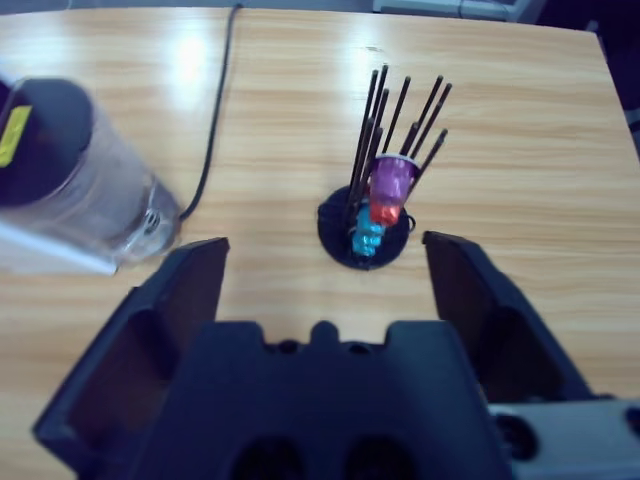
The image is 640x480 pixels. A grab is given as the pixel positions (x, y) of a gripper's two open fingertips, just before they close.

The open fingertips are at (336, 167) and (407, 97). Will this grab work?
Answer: Yes

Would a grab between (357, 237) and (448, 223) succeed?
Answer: No

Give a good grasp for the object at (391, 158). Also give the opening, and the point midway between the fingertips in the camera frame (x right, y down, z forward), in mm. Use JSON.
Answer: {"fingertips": [[341, 139], [440, 175]], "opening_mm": 73, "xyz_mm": [44, -68, 208]}

